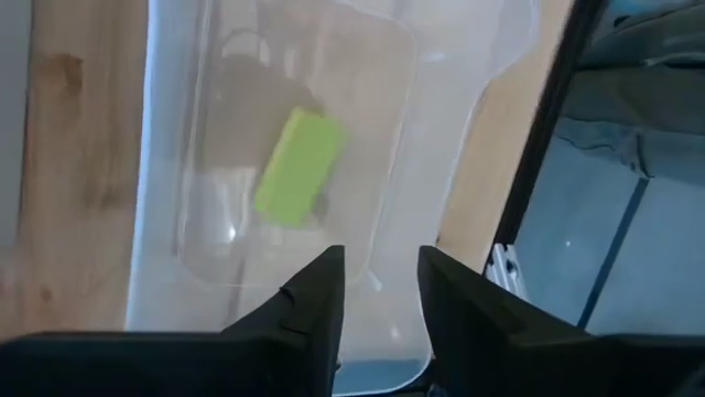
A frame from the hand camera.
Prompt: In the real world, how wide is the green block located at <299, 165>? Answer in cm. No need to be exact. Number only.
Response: 4

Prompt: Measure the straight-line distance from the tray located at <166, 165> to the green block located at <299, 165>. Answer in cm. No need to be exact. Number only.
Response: 7

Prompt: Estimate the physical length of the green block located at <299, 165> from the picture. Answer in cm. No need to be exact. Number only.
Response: 7

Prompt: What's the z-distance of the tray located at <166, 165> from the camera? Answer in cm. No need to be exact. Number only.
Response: 19

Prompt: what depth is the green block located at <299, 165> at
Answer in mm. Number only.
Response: 208

